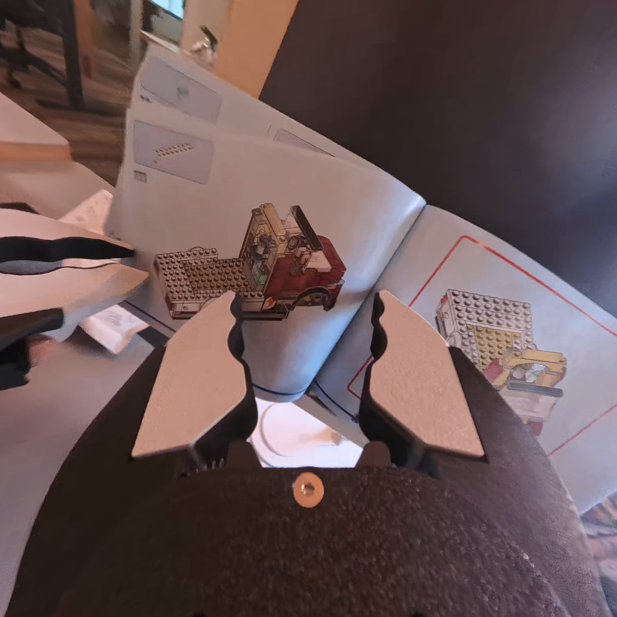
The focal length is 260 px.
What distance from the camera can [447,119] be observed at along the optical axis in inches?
4.93

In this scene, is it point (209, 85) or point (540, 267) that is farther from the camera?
point (209, 85)

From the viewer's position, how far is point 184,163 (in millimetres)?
150

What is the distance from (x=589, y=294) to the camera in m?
0.132

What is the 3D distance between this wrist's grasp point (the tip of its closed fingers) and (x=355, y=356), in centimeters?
4.7

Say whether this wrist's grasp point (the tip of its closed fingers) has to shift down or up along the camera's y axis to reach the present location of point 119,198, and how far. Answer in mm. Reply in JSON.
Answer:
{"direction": "up", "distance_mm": 63}

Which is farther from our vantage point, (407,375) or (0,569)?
(0,569)

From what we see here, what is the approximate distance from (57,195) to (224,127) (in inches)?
18.57

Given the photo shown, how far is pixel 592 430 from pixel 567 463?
26 mm

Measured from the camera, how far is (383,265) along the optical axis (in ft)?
0.461

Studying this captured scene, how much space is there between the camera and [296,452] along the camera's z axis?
11.46 inches

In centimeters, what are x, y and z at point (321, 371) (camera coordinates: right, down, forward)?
(0.8, 4.0, 16.4)

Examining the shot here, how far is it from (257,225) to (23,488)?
0.872 feet

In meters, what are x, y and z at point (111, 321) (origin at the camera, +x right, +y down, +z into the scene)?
(-0.214, 0.014, 0.280)

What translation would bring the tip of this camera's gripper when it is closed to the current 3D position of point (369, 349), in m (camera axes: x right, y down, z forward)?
(0.035, 0.032, 0.005)

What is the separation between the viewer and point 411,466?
6.5 cm

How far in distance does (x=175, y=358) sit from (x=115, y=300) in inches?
3.77

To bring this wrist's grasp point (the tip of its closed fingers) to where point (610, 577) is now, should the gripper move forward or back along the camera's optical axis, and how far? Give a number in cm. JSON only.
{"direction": "forward", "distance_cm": 16.8}

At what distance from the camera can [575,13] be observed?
0.108 m

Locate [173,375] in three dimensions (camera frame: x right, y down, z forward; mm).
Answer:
(-41, 20, 79)

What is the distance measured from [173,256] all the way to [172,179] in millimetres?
45

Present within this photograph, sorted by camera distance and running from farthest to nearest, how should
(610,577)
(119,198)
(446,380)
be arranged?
(610,577) > (119,198) > (446,380)

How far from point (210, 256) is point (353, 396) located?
11.9 cm

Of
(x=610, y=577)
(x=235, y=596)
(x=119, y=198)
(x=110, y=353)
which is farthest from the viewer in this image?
(x=610, y=577)

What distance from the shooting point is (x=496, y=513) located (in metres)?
0.050

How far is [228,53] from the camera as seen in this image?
143 millimetres

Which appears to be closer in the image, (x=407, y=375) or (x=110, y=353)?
(x=407, y=375)
